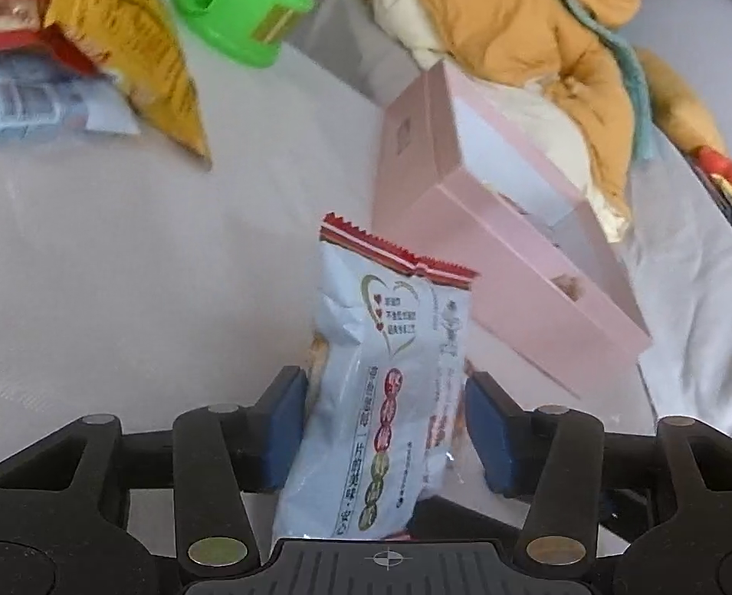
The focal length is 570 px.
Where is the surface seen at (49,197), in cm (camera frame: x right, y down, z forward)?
(-10.6, -3.1, 16.9)

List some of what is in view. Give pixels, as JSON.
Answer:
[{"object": "pale-blue plastic cracker packet", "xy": [385, 392]}]

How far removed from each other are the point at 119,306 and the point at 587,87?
3.354 feet

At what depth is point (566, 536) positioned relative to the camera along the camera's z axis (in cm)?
6.5

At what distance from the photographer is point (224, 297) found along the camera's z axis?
20.7 cm

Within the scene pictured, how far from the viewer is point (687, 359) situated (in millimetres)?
931

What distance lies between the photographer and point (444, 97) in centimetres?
35.8

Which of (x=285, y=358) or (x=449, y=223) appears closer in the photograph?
(x=285, y=358)

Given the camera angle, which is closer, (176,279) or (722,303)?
(176,279)

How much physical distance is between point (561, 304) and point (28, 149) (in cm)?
29.1

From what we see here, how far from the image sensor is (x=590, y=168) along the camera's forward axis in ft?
3.148

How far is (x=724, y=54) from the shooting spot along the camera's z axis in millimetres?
1275

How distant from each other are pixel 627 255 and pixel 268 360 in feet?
3.485

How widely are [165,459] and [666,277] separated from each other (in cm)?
111.9

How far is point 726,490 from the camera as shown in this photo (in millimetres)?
73

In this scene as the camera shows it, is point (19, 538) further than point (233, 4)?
No

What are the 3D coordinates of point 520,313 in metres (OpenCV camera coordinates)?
(0.092, 0.010, 0.338)

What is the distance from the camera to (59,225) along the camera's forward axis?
0.167m
